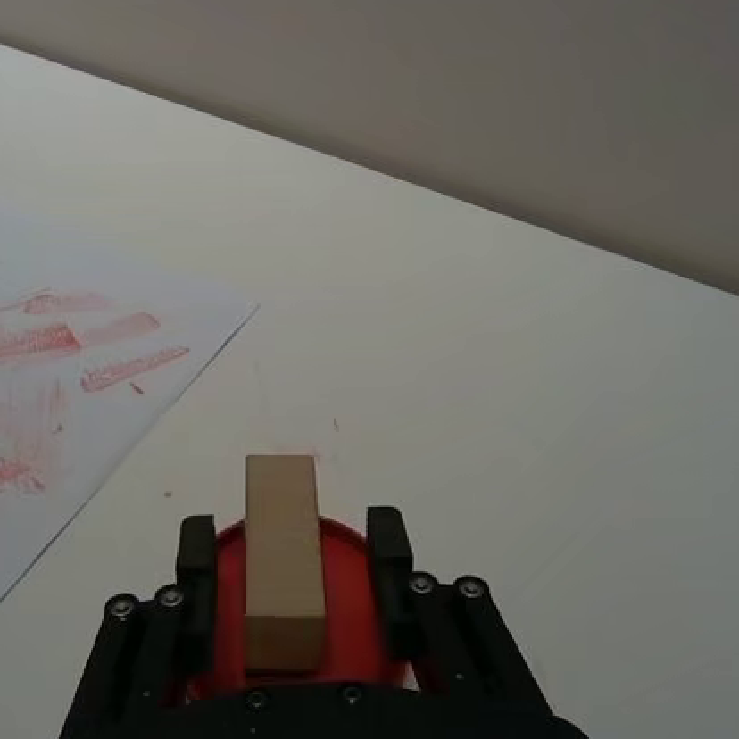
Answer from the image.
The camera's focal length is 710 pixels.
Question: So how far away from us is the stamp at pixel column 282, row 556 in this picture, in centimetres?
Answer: 15.5 centimetres.

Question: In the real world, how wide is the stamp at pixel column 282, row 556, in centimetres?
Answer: 1.6 centimetres.

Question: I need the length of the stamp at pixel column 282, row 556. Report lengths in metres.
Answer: 0.050 metres.

